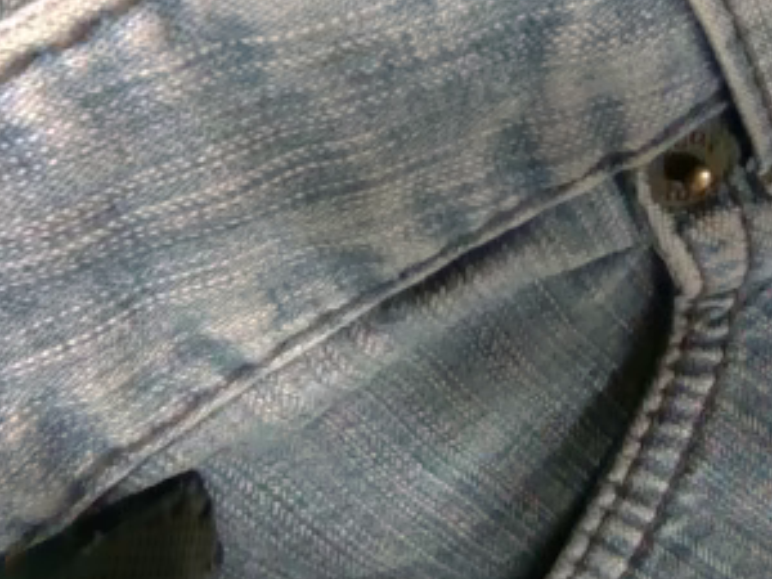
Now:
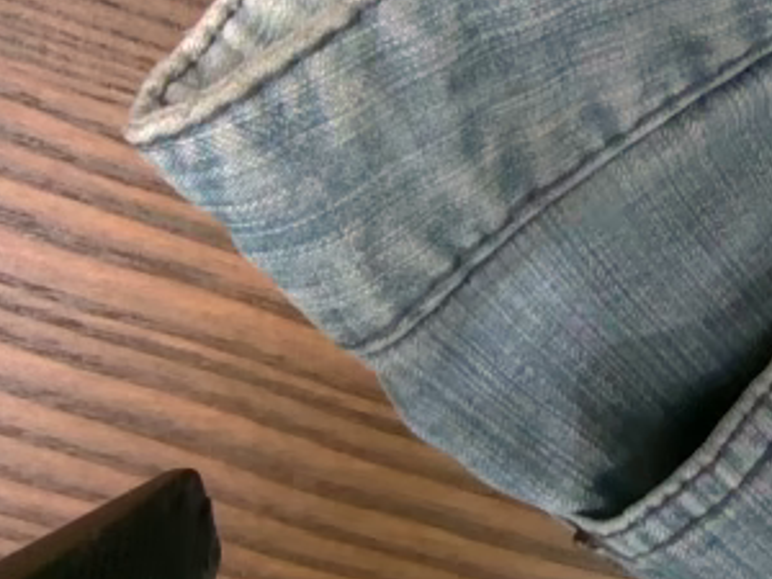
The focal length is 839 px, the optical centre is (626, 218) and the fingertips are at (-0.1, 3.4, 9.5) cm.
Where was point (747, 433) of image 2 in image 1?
out of view
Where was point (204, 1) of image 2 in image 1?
out of view
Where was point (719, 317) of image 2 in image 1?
[457, 547]
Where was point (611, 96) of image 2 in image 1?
[221, 328]
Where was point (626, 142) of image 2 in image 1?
[264, 371]
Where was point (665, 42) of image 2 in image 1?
[304, 253]
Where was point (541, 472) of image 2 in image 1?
out of view
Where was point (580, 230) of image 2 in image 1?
[236, 461]
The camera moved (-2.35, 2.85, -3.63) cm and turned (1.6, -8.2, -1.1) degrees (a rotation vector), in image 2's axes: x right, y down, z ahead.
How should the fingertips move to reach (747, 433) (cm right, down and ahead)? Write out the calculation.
In image 1: out of view, so can't triangulate
Depth ≈ 14.1 cm
Right of the camera = (x - centre x) · depth / focal length = (747 - 626) · 14.1 / 839 = 2.0 cm
Down from the camera = (y - centre y) · depth / focal length = (433 - 218) · 14.1 / 839 = 3.6 cm
Offset = (right, down, depth) - fingertips = (2.0, 3.6, 14.1) - (-0.1, 3.4, 9.5) = (2.1, 0.2, 4.6) cm
Would closing now pinch that exact spot? no
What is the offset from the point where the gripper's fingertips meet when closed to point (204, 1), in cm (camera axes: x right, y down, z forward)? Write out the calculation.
In image 1: out of view, so can't triangulate
Depth ≈ 11.4 cm
Right of the camera = (x - centre x) · depth / focal length = (204 - 626) · 11.4 / 839 = -5.7 cm
Down from the camera = (y - centre y) · depth / focal length = (1 - 218) · 11.4 / 839 = -2.9 cm
Offset = (right, down, depth) - fingertips = (-5.7, -2.9, 11.4) - (-0.1, 3.4, 9.5) = (-5.6, -6.3, 1.9) cm
Would closing now pinch that exact spot? no
